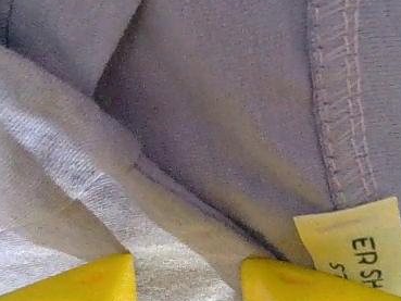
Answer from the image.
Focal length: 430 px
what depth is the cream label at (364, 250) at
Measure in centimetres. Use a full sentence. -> In camera coordinates, the cream label at (364, 250) has a depth of 8.0 centimetres.
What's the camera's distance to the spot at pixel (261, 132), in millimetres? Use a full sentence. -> The distance from the camera to the spot at pixel (261, 132) is 70 millimetres.
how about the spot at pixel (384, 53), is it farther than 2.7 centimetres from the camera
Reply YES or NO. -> YES
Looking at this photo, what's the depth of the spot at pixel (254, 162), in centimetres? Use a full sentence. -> The depth of the spot at pixel (254, 162) is 7.4 centimetres.
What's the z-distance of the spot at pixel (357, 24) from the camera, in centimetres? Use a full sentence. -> From the viewpoint of this photo, the spot at pixel (357, 24) is 6.0 centimetres away.
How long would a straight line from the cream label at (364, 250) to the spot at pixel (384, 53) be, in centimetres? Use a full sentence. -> As the crow flies, the cream label at (364, 250) to the spot at pixel (384, 53) is 3.7 centimetres.
